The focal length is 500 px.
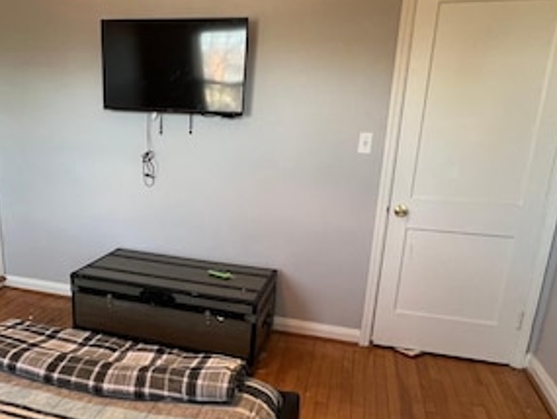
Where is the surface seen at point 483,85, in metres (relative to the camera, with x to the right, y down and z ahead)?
(0.96, -0.59, 2.78)

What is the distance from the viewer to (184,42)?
283cm

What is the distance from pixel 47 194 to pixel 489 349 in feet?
9.55

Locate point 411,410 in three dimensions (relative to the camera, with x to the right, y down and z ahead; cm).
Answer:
(60, 97, 247)

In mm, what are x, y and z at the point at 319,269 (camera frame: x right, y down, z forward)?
(210, 371, 3066)

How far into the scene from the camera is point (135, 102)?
2944 millimetres

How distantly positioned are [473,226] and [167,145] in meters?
1.78

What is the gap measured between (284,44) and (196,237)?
123cm

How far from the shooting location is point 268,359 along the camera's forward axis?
2827 mm

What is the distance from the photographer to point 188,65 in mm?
2847

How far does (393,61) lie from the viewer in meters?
2.82

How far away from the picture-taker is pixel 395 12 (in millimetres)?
2779

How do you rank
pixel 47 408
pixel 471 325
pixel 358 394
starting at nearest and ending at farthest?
1. pixel 47 408
2. pixel 358 394
3. pixel 471 325

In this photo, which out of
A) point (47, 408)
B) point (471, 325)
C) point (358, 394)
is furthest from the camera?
point (471, 325)

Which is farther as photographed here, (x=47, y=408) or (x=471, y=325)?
(x=471, y=325)

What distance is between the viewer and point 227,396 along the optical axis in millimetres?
1544

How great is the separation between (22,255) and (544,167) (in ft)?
10.7

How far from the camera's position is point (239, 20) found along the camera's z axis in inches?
109

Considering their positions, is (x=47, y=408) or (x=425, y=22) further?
(x=425, y=22)

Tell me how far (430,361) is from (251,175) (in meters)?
1.47

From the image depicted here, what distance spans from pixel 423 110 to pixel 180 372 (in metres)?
1.91

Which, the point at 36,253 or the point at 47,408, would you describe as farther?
the point at 36,253

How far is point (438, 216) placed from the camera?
291 centimetres
